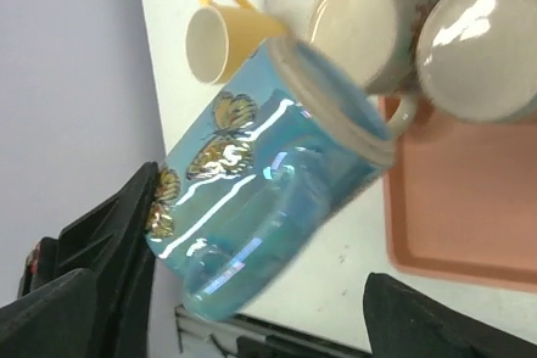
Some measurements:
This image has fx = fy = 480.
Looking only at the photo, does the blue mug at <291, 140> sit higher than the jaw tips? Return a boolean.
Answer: True.
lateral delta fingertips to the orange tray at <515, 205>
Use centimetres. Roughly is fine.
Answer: Right by 22 centimetres.
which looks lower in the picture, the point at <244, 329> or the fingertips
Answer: The point at <244, 329>.
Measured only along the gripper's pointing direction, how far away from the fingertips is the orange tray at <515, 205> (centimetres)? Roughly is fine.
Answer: 17 centimetres.
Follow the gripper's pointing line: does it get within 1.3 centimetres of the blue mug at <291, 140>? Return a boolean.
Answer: False
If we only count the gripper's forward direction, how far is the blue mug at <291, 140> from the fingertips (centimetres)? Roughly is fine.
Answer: 7 centimetres.
